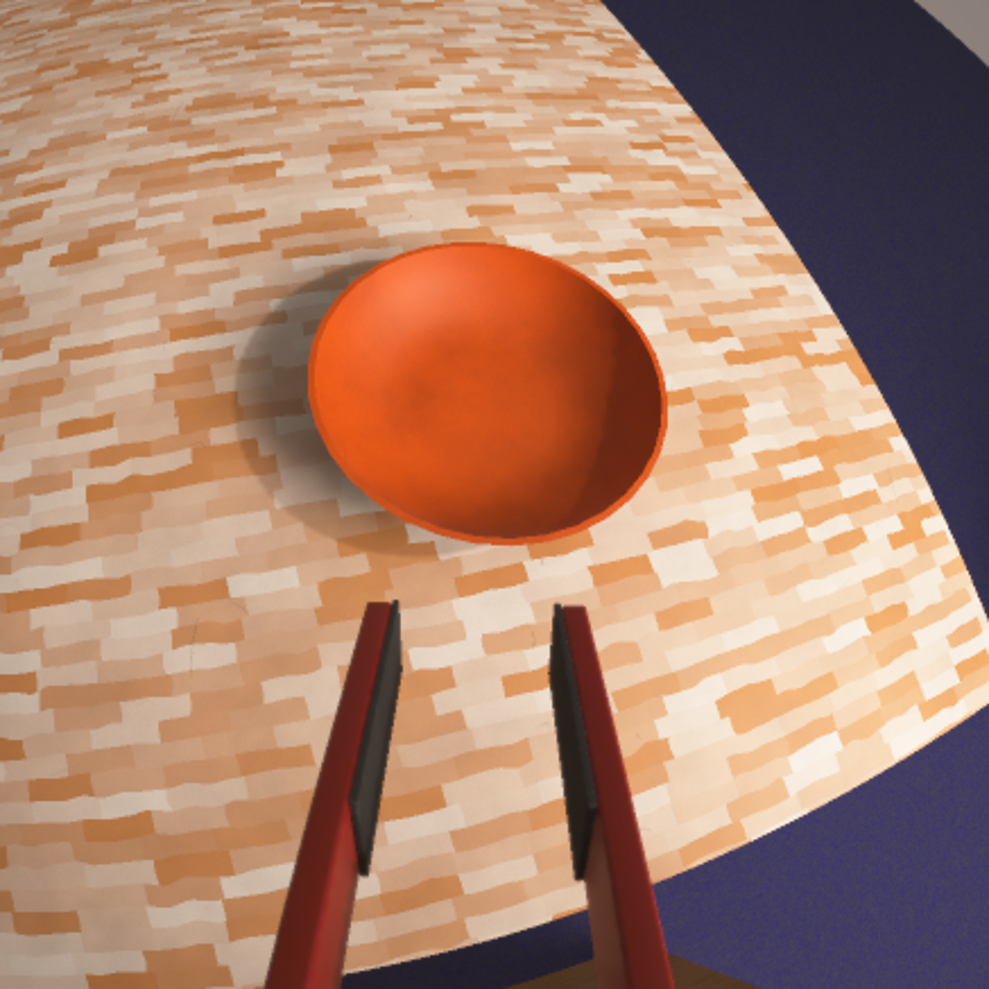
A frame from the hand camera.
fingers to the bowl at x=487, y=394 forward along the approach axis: 22 cm.
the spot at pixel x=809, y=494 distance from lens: 33 cm.
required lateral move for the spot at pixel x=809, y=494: Right.
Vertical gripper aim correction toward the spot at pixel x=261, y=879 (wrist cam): Down.
